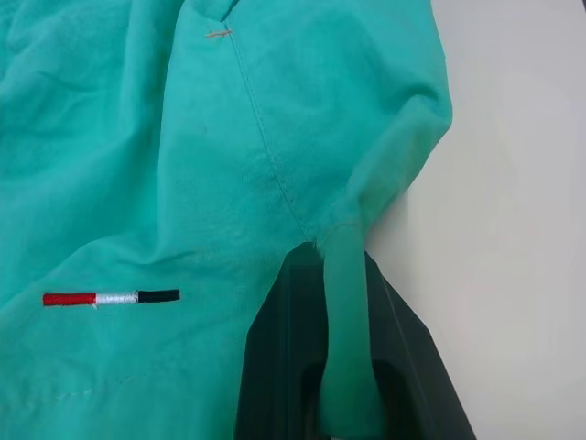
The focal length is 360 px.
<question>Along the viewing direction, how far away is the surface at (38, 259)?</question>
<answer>10.8 centimetres from the camera.</answer>
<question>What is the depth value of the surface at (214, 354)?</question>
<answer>10.0 centimetres.</answer>
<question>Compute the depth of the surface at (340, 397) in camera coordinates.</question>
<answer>It's about 6.4 centimetres away.</answer>
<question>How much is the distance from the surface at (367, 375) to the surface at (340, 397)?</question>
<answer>Looks like 0.8 centimetres.</answer>
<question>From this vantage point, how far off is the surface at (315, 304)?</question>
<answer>6.5 centimetres from the camera.</answer>
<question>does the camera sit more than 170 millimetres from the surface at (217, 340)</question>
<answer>no</answer>
